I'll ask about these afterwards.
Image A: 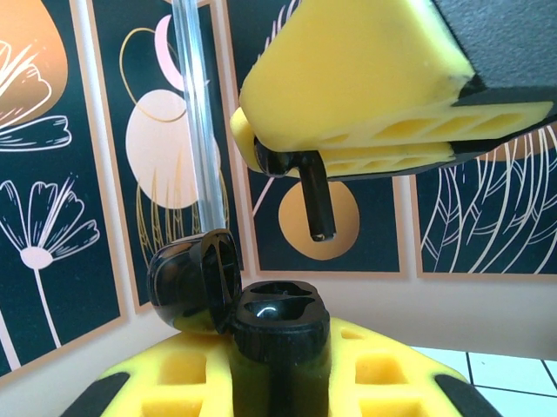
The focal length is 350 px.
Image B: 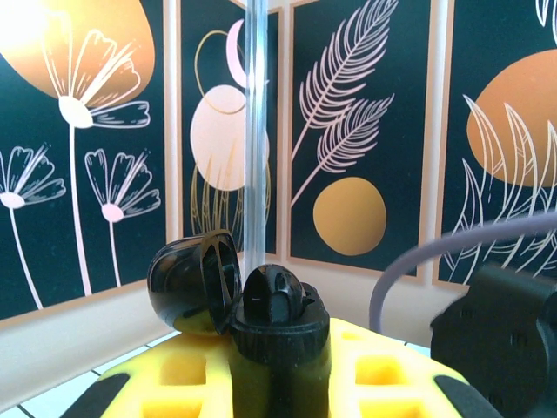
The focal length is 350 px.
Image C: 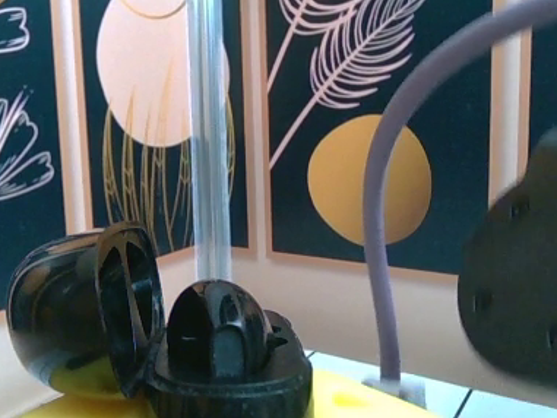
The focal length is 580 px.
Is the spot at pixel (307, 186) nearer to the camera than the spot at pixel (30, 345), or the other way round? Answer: spot at pixel (30, 345)
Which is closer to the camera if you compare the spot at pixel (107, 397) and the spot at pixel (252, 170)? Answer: spot at pixel (107, 397)
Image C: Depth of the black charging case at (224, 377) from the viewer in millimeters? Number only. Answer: 64
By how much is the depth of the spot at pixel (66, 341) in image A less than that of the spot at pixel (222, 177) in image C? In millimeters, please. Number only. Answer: 410
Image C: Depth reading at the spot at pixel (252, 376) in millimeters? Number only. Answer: 65
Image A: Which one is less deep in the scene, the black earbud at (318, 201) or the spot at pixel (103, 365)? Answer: black earbud at (318, 201)
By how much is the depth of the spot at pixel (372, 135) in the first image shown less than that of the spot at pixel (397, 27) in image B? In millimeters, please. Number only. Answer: 628
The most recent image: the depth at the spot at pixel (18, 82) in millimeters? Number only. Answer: 622
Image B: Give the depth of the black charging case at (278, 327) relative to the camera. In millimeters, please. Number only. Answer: 62
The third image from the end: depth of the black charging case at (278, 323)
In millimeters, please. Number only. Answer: 65
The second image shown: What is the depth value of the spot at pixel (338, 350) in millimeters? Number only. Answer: 71
